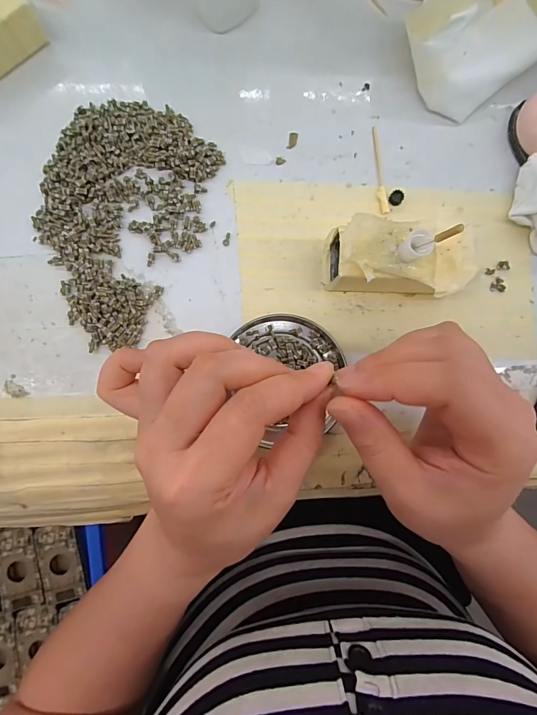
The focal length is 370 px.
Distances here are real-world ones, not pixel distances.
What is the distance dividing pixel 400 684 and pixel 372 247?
0.747 ft

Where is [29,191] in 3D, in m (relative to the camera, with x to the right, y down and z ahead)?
(-0.146, -0.102, 0.229)

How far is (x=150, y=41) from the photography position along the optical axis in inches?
9.63

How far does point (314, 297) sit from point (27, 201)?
0.18 m

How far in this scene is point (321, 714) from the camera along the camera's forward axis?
7.04 inches

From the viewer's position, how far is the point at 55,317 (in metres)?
0.23

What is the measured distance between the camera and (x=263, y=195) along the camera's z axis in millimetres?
241

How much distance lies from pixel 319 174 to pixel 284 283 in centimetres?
7.6

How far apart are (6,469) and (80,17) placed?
0.28 metres

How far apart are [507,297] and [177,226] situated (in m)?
0.22

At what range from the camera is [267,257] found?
0.24 metres

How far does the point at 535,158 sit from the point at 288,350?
0.663ft

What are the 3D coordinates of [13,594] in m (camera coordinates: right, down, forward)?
(-0.315, 0.294, 0.463)

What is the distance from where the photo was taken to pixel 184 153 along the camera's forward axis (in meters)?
0.23

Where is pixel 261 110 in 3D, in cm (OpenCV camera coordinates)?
(-0.4, -16.2, 24.5)

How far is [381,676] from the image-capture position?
190mm

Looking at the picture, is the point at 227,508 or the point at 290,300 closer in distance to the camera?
the point at 227,508

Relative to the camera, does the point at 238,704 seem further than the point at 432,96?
No

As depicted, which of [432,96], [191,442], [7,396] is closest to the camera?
[191,442]

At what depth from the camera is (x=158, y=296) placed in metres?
0.23

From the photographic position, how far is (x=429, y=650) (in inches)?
7.93

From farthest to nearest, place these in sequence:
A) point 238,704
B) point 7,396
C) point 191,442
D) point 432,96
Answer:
point 432,96 → point 7,396 → point 238,704 → point 191,442

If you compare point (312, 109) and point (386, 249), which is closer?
point (386, 249)
